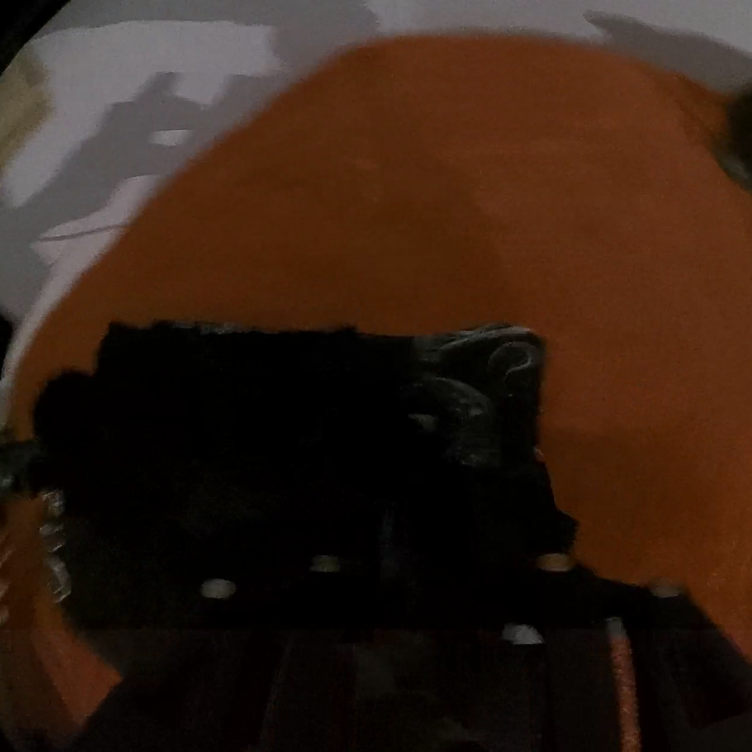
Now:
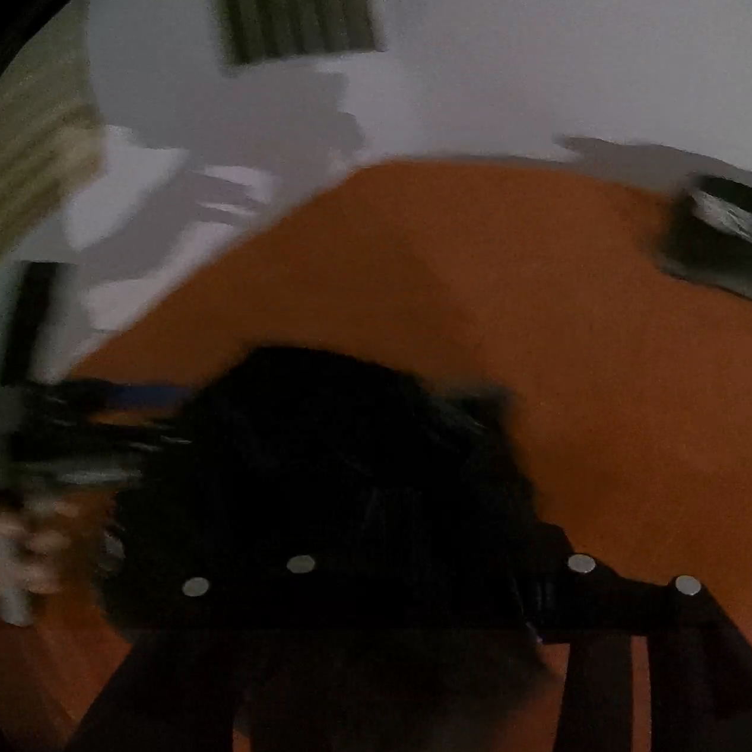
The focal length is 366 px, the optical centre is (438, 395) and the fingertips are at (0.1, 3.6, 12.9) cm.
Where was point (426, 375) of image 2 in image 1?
[446, 321]
